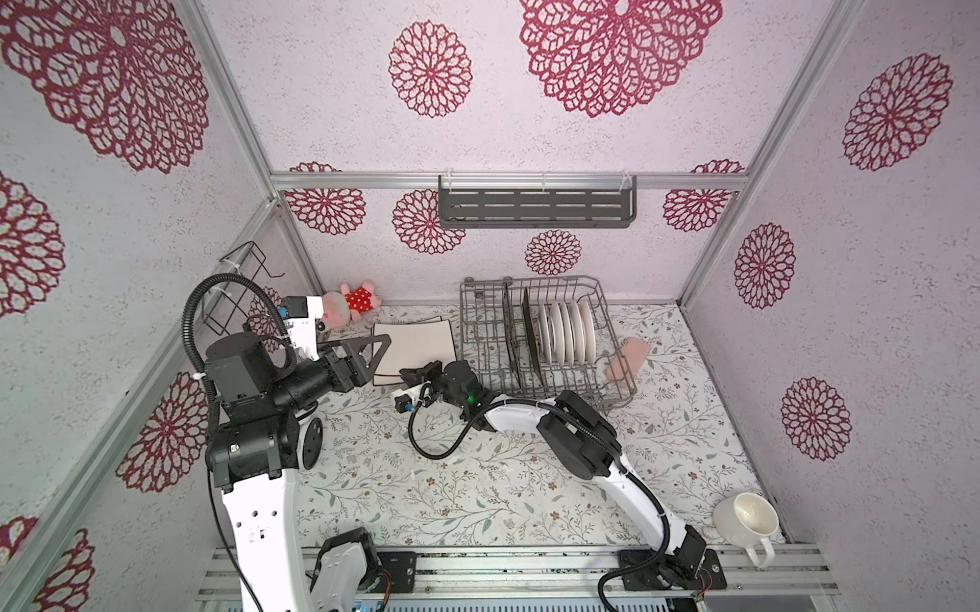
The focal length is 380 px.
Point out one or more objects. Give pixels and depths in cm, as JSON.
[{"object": "pink sponge", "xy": [634, 350], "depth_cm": 109.6}, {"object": "white ceramic mug", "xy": [748, 519], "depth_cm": 80.3}]
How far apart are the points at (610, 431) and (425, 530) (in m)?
0.454
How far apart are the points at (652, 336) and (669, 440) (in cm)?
34.2
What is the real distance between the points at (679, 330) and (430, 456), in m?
0.846
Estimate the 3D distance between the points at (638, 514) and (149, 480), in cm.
81.7
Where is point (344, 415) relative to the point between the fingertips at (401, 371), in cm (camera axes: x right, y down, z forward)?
-15.6, 11.8, 3.8
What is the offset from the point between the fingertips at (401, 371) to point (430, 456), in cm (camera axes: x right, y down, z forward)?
9.0, 17.3, -12.2
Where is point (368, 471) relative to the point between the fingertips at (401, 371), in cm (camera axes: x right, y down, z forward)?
-6.4, 22.9, -5.6
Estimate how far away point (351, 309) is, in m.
1.156
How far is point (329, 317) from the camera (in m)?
1.125
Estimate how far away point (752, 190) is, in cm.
95.3
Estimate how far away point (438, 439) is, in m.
0.940
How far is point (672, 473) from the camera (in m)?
0.884
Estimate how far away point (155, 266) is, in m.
0.641
